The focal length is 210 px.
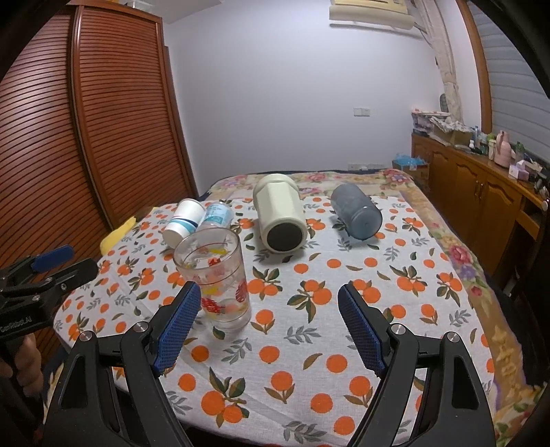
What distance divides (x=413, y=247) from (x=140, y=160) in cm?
118.7

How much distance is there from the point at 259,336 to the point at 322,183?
47.30 inches

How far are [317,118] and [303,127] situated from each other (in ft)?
0.57

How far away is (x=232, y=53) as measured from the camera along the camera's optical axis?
1608 mm

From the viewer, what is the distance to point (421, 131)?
5.122 ft

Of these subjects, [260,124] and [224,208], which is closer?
[224,208]

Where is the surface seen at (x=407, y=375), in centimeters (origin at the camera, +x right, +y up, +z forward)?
(4.5, -4.8, 4.5)

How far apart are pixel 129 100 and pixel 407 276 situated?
1.29m

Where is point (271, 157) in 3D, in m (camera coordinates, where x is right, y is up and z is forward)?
(0.025, 0.769, 2.203)

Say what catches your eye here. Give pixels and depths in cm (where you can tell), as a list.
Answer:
- upright printed glass (217, 275)
- orange-print tablecloth (309, 330): 21.0 cm

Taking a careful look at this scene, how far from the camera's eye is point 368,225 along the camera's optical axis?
0.31 m

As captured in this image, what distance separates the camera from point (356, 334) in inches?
3.32

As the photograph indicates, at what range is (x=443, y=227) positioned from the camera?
28.25 inches

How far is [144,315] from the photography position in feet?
0.79

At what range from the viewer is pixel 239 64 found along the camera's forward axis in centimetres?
167.7

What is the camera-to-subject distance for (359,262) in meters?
0.29

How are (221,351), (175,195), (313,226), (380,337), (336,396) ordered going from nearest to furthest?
1. (380,337)
2. (336,396)
3. (221,351)
4. (313,226)
5. (175,195)
